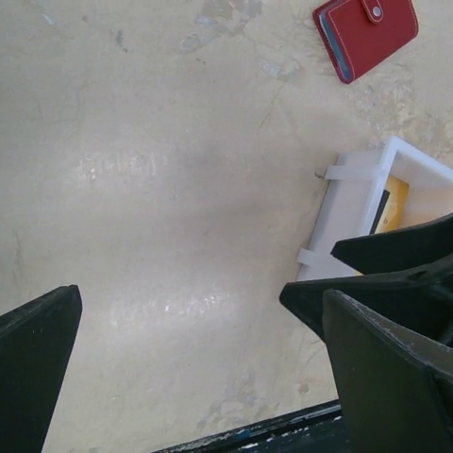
If the hand keeps moving straight where it points, how far until the fingertips are level with the red cover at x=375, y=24? Round it. Reply in plain English.
Answer: The axial distance from the jaws to the red cover is 34 centimetres.
How far apart sideways are the gripper tips and the red cover, and in what direction? Round it. Reply in plain English.
Answer: The left/right gap between the gripper fingers and the red cover measures 16 centimetres right.
